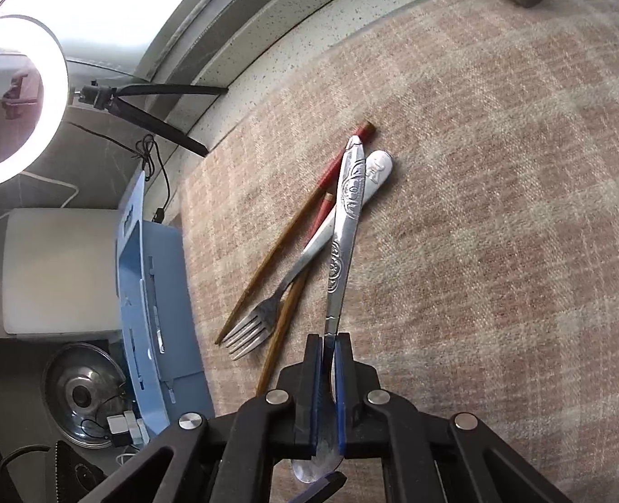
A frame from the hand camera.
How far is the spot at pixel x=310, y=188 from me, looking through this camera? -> 176 mm
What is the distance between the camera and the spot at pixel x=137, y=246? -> 346 mm
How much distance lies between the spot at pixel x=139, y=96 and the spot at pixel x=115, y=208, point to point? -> 301 mm
